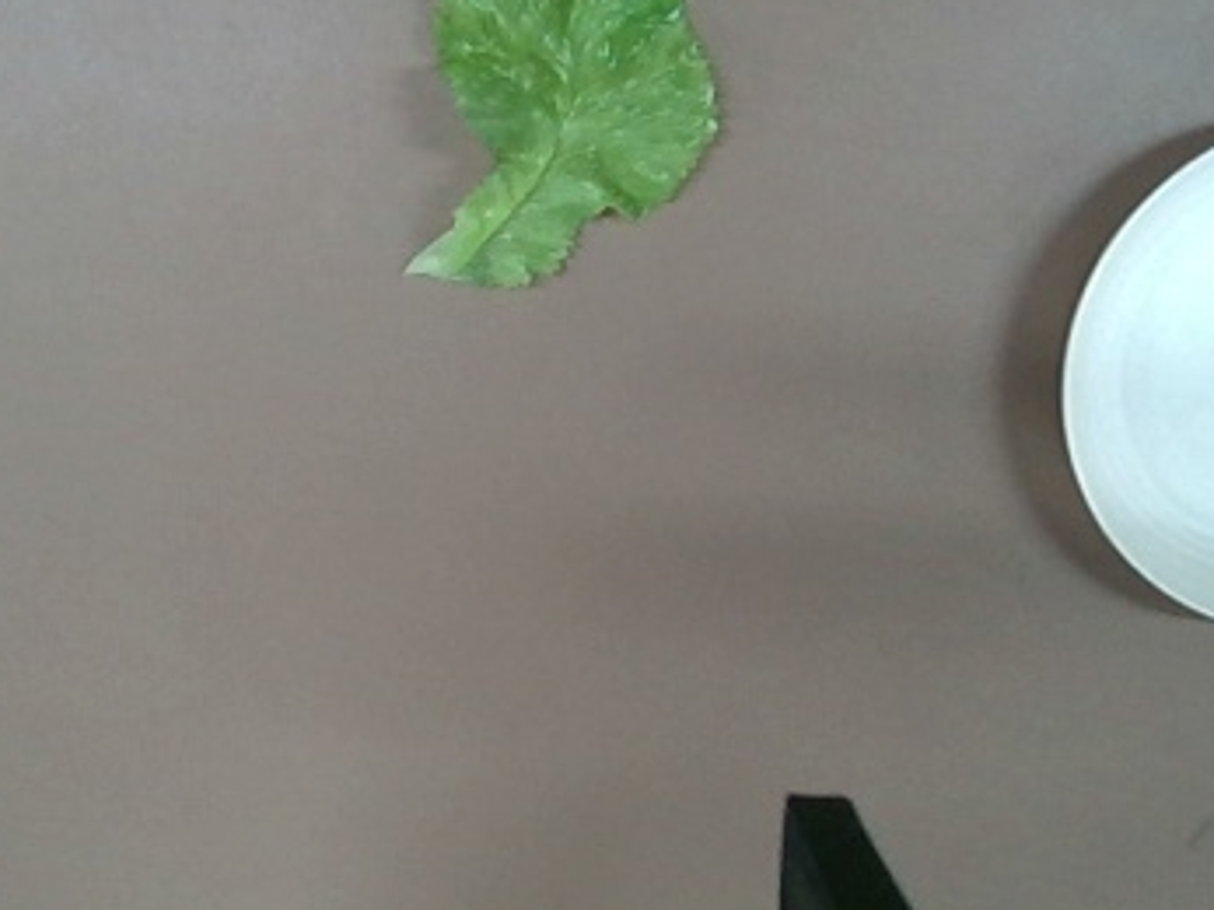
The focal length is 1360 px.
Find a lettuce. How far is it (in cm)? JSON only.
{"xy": [575, 64], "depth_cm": 57.7}
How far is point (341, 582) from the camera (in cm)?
62.7
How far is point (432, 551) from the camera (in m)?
0.623
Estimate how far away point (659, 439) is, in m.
0.613
